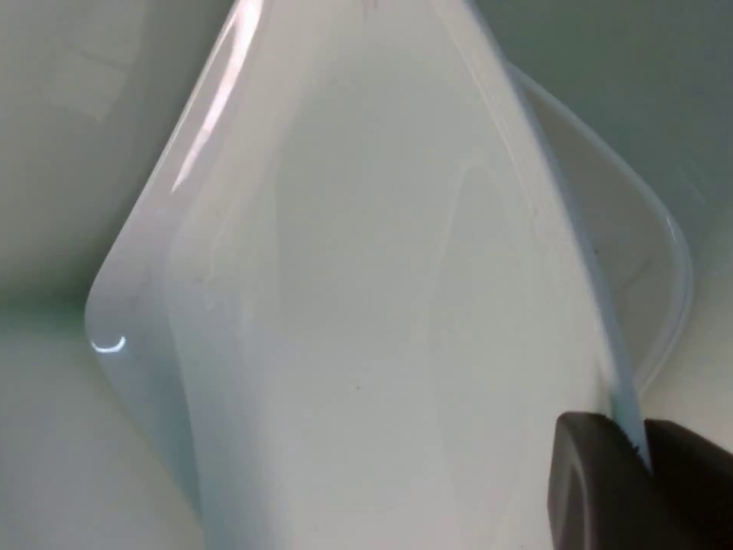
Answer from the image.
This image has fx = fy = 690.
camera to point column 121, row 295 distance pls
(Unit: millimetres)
355
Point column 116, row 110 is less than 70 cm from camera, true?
Yes.
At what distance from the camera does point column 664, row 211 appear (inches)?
9
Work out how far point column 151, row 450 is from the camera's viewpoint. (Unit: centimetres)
34
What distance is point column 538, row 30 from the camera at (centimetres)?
26
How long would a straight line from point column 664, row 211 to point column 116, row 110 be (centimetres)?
24
